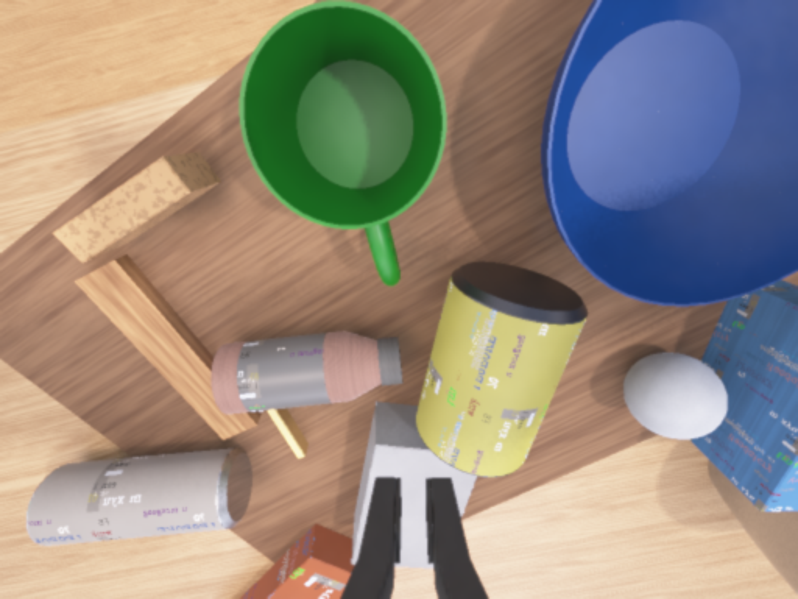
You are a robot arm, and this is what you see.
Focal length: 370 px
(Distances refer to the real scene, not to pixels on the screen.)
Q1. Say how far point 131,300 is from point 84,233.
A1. 5.6 cm

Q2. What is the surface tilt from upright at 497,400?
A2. 77°

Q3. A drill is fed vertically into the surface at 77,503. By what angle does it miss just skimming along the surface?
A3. 43°

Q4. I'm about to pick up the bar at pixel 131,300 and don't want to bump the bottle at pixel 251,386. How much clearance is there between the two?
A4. 0.9 cm

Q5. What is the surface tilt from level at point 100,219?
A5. 0°

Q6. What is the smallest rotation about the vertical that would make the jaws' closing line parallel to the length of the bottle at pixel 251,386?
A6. 4°

